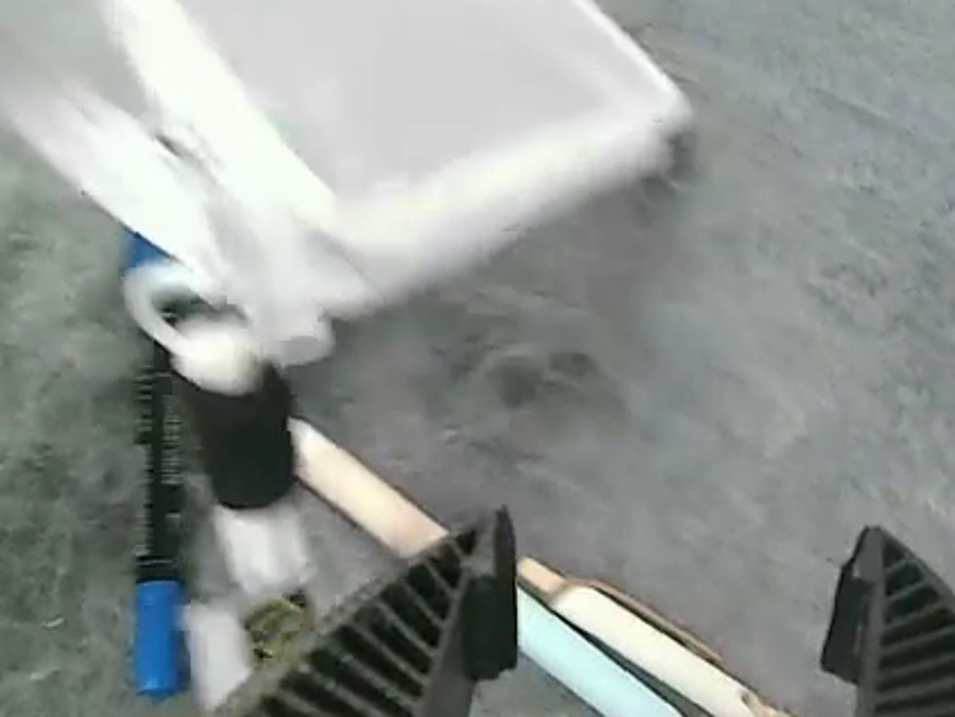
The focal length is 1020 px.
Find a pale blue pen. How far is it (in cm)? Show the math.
Pixel: (604, 690)
Opposite edges: (595, 712), (628, 669)
Size in the image = sqrt((628 - 595)^2 + (712 - 669)^2) = 54 px
True size ≈ 1.3 cm
Depth = focal length * true size / size in the image = 1020 * 1.3 / 54 = 24.6 cm
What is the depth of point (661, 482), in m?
0.29
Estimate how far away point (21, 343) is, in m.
0.27
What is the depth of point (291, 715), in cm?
9.5
